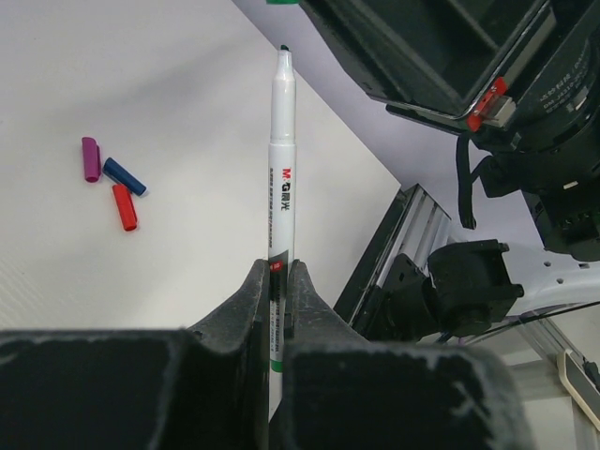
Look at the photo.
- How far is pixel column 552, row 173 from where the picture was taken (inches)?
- 7.9 inches.
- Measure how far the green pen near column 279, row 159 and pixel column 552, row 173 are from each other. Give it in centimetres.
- 16.7 centimetres.
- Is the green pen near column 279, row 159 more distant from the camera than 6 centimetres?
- Yes.
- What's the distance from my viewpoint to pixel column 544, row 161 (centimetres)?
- 19.3 centimetres.
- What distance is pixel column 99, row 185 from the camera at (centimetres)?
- 31.9 centimetres.
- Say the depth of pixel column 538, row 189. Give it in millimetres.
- 219 millimetres.
